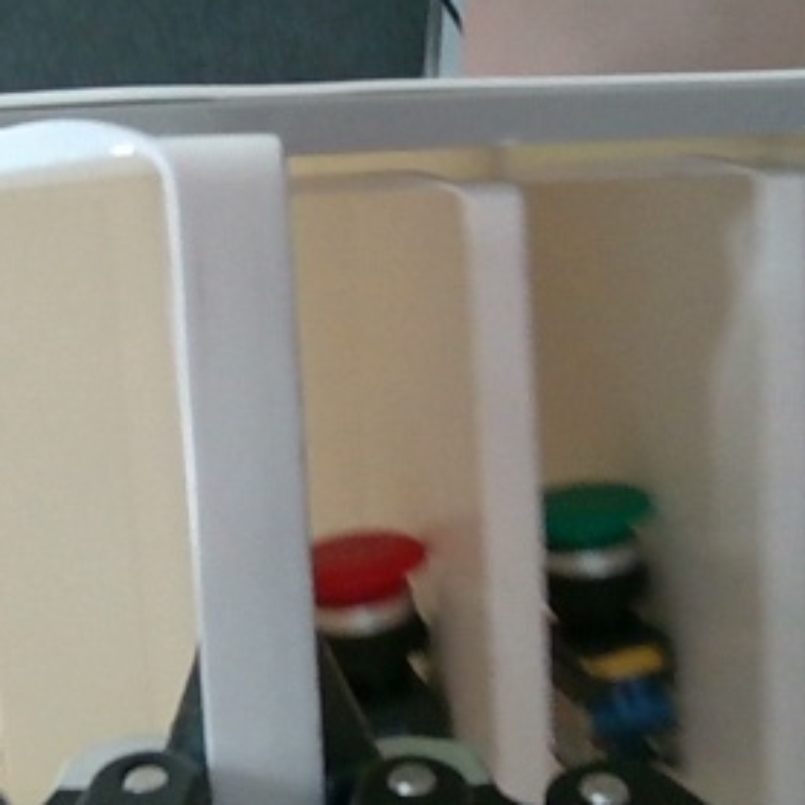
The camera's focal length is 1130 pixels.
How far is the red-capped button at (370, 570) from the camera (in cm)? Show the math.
Actual size ~ 2.0 cm
Edge pixels: (370, 530), (370, 603)
Apparent size = 603 - 530 = 73 px
Depth = focal length * actual size / apparent size = 1130 * 2.0 / 73 = 31.0 cm
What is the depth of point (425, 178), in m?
0.232
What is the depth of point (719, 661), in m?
0.279
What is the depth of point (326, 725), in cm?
13.4
